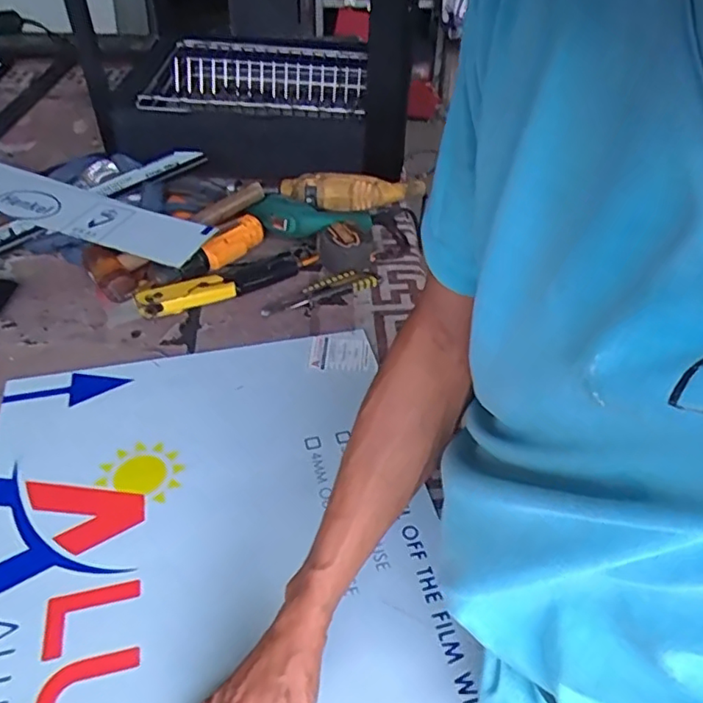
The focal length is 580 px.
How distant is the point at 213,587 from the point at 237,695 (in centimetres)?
14.1

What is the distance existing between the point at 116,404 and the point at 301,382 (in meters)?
0.219

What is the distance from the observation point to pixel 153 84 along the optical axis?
3.479 feet

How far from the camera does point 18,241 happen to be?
2.842 feet

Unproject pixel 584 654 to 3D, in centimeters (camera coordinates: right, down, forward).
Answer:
(12.3, 15.9, 30.8)

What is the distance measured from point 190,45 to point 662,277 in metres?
1.270

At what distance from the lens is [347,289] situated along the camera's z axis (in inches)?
33.62

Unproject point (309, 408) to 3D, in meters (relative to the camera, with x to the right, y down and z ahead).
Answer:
(-0.050, 0.068, 0.696)

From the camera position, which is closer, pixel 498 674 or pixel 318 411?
pixel 498 674

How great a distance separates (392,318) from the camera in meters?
0.819

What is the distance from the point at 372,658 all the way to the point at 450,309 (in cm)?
31.1

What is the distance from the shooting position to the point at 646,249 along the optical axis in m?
0.187

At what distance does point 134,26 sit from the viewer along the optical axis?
2398mm

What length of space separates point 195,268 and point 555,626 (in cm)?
67.5

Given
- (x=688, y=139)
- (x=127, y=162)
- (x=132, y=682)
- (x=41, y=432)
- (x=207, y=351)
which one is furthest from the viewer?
(x=127, y=162)

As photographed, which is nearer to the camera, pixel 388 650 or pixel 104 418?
pixel 388 650

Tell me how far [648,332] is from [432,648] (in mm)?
414

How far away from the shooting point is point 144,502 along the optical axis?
1.975 feet

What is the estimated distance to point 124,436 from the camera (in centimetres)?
65.5

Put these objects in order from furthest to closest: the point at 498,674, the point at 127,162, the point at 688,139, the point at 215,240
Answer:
the point at 127,162, the point at 215,240, the point at 498,674, the point at 688,139

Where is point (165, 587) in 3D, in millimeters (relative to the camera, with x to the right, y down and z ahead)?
(-172, 217, 539)

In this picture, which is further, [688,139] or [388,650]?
[388,650]

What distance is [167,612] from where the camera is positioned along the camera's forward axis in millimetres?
523
